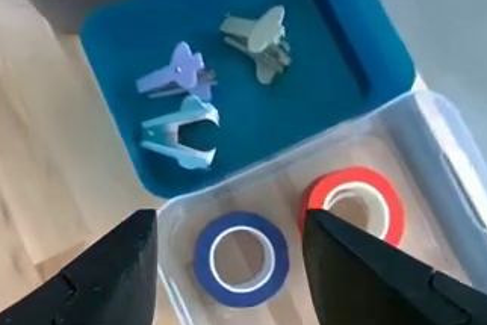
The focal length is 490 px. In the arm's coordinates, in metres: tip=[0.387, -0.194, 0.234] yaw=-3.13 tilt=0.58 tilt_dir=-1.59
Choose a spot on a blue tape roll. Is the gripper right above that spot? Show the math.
Blue tape roll: pixel (242, 256)
Spot straight below the gripper: (201, 243)
Error right in the picture: about 0.029 m
Error up in the picture: about -0.008 m
Picture right, in the arm's axes = (cos(yaw), sin(yaw)) = (cos(-3.13), sin(-3.13)) = (-1.000, -0.012)
Picture up, in the arm's axes = (-sin(yaw), cos(yaw)) = (0.012, -1.000)
Move = error right * picture right + error up * picture up = 0.029 * (-1.000, -0.012) + (-0.008) * (0.012, -1.000) = (-0.029, 0.008) m
New position = tip + move = (0.387, -0.194) + (-0.029, 0.008) = (0.358, -0.186) m
Length of the move = sqrt((-0.029)^2 + 0.008^2) = 0.030 m
Lined up (within 0.02 m)? 0.030 >= 0.02, so no
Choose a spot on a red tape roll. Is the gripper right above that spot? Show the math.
Red tape roll: pixel (354, 204)
Spot straight below the gripper: (201, 243)
Error right in the picture: about 0.099 m
Error up in the picture: about 0.024 m
Picture right, in the arm's axes = (cos(yaw), sin(yaw)) = (cos(-3.13), sin(-3.13)) = (-1.000, -0.012)
Picture up, in the arm's axes = (-sin(yaw), cos(yaw)) = (0.012, -1.000)
Move = error right * picture right + error up * picture up = 0.099 * (-1.000, -0.012) + 0.024 * (0.012, -1.000) = (-0.099, -0.025) m
New position = tip + move = (0.387, -0.194) + (-0.099, -0.025) = (0.288, -0.219) m
Length of the move = sqrt((-0.099)^2 + (-0.025)^2) = 0.102 m
Lined up (within 0.02 m)? 0.102 >= 0.02, so no
